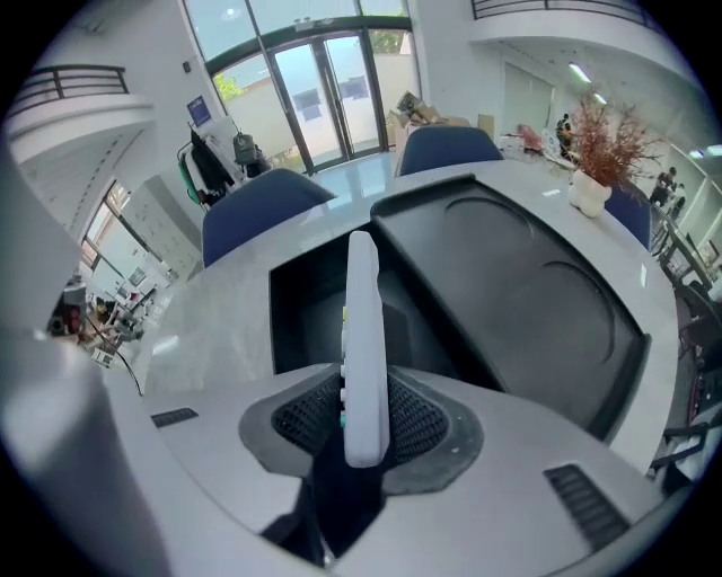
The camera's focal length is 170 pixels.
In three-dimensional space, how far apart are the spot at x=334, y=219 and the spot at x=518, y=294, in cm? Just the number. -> 31.4
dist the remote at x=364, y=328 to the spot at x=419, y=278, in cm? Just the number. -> 5.7
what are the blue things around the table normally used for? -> they're chairs, so they're for sitting on.
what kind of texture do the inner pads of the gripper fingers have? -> they have a dark mesh-like grid texture.
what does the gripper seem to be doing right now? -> holding something over a black tray
